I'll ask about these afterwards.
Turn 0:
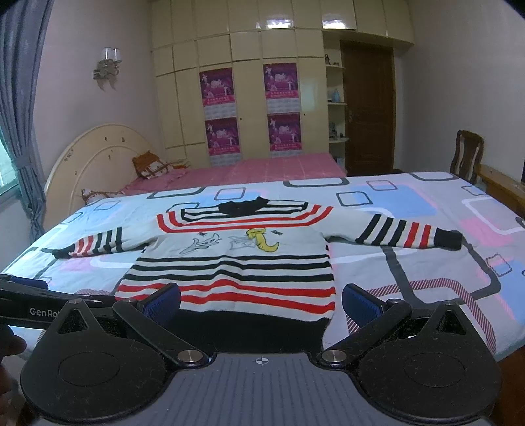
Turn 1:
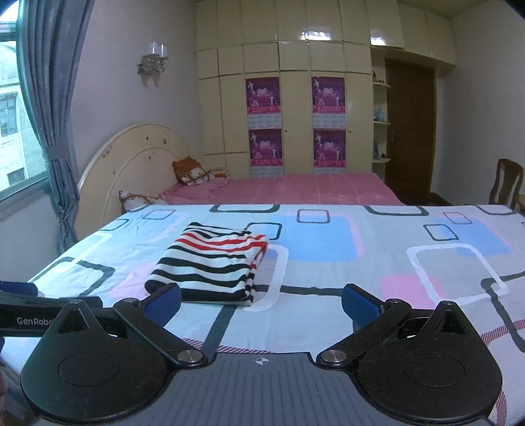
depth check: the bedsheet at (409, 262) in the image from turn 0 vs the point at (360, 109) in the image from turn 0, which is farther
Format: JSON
{"estimate": "point at (360, 109) in the image from turn 0"}

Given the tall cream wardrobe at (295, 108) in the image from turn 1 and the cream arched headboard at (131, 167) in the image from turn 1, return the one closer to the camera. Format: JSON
{"estimate": "cream arched headboard"}

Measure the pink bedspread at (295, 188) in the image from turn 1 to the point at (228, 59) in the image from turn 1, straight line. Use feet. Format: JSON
{"estimate_ft": 6.0}

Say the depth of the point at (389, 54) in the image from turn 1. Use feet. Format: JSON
{"estimate_ft": 7.4}

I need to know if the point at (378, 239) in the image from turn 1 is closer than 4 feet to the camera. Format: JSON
{"estimate": true}

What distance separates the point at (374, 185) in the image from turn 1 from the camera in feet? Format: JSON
{"estimate_ft": 6.1}

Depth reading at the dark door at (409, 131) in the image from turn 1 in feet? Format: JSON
{"estimate_ft": 9.1}

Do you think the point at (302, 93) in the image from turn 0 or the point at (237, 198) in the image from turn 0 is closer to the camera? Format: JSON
{"estimate": "point at (237, 198) in the image from turn 0"}

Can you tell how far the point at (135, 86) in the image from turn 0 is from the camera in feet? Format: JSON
{"estimate_ft": 6.7}

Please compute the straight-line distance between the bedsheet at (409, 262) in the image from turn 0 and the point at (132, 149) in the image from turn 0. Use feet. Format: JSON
{"estimate_ft": 7.8}

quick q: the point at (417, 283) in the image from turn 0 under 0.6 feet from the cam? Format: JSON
{"estimate": false}

